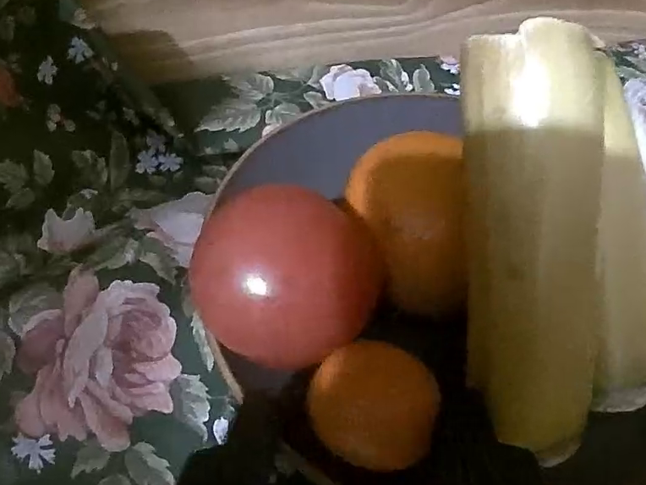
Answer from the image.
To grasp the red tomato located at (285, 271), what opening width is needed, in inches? 1.9 inches.
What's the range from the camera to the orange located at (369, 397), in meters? 0.111 meters.
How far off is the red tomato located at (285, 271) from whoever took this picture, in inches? 4.7 inches.
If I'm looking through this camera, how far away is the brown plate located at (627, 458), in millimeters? 136 millimeters.
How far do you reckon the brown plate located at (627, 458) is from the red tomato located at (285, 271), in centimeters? 11.4 centimeters.
